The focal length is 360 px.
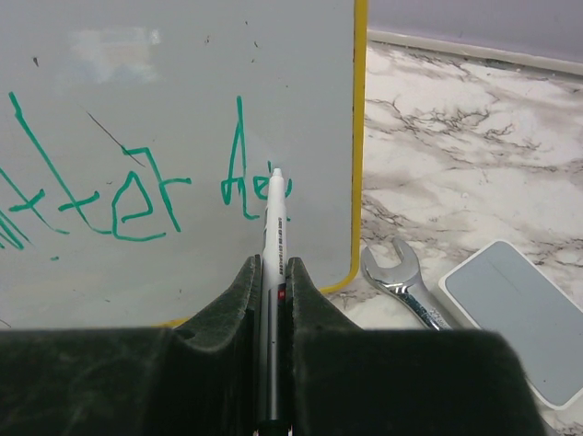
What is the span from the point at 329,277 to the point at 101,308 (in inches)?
5.94

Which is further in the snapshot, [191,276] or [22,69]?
[191,276]

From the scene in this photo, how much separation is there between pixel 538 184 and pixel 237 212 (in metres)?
0.278

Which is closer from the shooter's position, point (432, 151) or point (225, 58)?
point (225, 58)

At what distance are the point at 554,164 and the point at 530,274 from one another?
0.449 ft

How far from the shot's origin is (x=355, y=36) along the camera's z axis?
0.157 meters

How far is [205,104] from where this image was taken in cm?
16.5

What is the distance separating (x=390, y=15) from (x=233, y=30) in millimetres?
363

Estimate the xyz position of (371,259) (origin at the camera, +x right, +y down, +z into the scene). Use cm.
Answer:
(6.3, 3.3, 28.4)

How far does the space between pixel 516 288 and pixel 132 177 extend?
0.258 meters

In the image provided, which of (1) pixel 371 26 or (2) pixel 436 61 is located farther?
(1) pixel 371 26

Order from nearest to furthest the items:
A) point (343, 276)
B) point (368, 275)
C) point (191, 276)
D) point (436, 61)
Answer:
point (191, 276), point (343, 276), point (368, 275), point (436, 61)

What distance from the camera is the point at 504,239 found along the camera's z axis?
0.294 m

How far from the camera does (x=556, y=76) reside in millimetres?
386

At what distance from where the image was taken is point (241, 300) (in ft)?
0.329

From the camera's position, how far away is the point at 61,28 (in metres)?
0.137

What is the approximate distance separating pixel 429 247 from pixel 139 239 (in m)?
0.218

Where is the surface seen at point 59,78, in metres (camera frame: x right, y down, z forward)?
(-0.095, -0.057, 0.147)

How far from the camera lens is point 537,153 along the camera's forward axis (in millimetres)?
336

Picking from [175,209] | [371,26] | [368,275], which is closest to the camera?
[175,209]

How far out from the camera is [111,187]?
181mm

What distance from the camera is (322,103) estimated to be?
17.4cm

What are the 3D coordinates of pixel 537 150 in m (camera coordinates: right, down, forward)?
(0.233, -0.064, 0.337)
